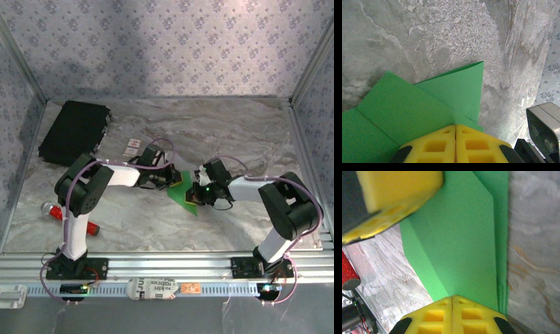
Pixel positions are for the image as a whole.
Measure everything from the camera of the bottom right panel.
### How far apart sideways are the gripper tips and the paper at (461,239), and in what direction?
Right: 0.5cm

### How far should the fingers shift up or down, in the wrist frame, to be in line with the paper at (461,239)?
Up: 4.6cm

